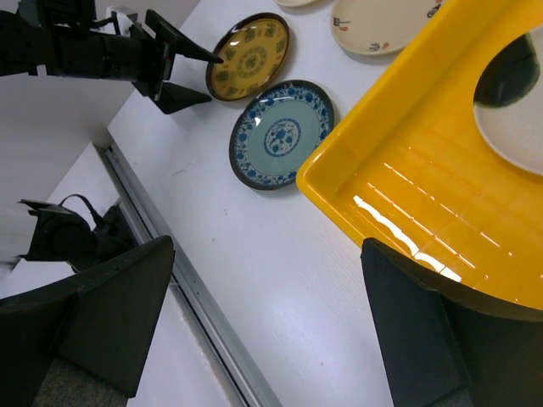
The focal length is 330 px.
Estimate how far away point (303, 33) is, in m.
0.47
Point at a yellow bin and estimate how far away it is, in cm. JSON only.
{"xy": [405, 174], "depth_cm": 33.4}
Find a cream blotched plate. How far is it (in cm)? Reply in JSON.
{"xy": [368, 27], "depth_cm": 41.0}
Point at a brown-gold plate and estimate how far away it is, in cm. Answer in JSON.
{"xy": [253, 50], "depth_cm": 50.7}
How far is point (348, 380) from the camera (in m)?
0.30
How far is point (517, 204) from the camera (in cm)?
27.8
